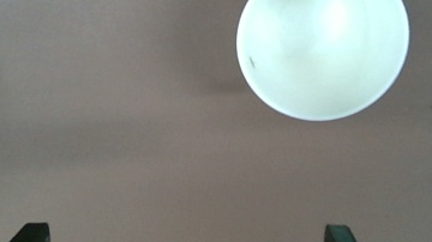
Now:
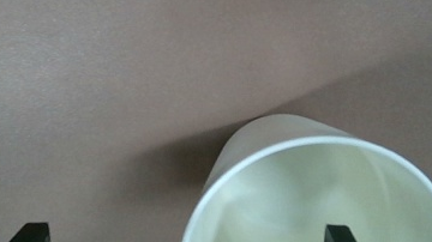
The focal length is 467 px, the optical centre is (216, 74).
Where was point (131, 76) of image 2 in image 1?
out of view
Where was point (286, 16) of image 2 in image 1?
out of view
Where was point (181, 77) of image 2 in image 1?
out of view
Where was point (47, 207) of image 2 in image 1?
out of view
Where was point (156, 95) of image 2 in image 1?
out of view
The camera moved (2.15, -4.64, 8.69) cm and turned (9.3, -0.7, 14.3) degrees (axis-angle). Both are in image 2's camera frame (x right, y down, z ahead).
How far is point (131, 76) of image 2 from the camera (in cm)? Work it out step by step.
Match in image 1: out of view, so can't triangulate
Depth by eye: about 20.3 cm
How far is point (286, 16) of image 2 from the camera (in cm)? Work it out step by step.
Match in image 1: out of view, so can't triangulate
Depth by eye: about 20.0 cm
